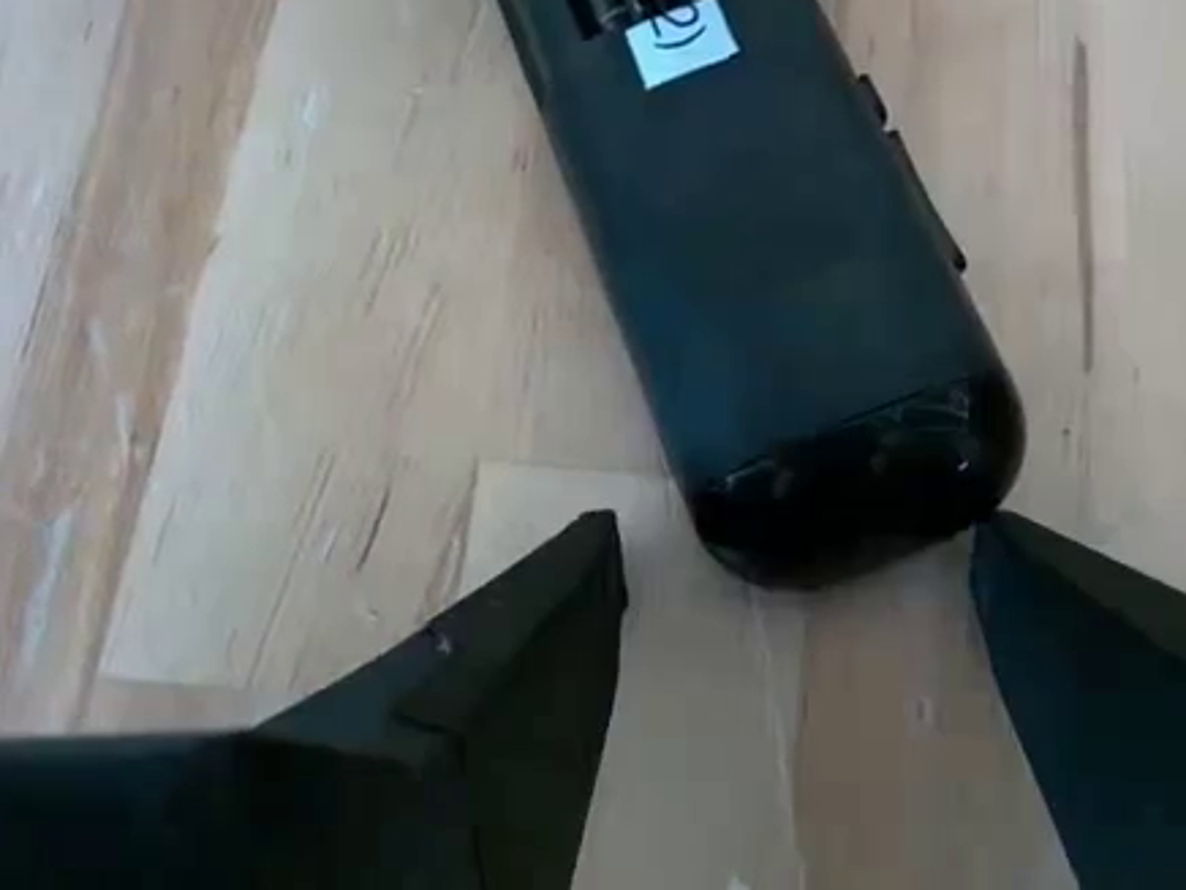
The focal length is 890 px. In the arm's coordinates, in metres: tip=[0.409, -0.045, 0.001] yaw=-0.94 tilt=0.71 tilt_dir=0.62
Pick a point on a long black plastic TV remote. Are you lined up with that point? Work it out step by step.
Long black plastic TV remote: at (757, 210)
Spot straight below the gripper: (810, 553)
Offset right in the image ≈ -0.007 m
Offset up in the image ≈ 0.038 m
Image right, in the arm's axes = (cos(yaw), sin(yaw)) = (cos(-0.94), sin(-0.94)) = (0.590, -0.808)
Image up, in the arm's axes = (-sin(yaw), cos(yaw)) = (0.808, 0.590)
Move = offset right * image right + offset up * image up = -0.007 * (0.590, -0.808) + 0.038 * (0.808, 0.590) = (0.027, 0.028) m
New position = tip + move = (0.409, -0.045) + (0.027, 0.028) = (0.436, -0.017) m
Length of the move = sqrt(0.027^2 + 0.028^2) = 0.039 m
Lined up (within 0.02 m)? 0.039 >= 0.02, so no
